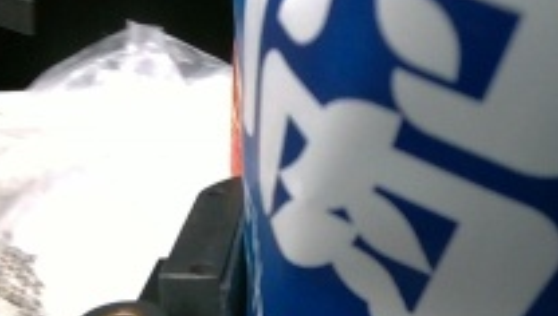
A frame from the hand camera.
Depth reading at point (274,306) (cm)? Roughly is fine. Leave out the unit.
7
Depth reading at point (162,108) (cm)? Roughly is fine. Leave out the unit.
38
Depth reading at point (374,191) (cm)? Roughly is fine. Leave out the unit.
5
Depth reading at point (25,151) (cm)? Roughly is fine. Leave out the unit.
38
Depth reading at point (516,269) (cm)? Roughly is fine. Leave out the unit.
5
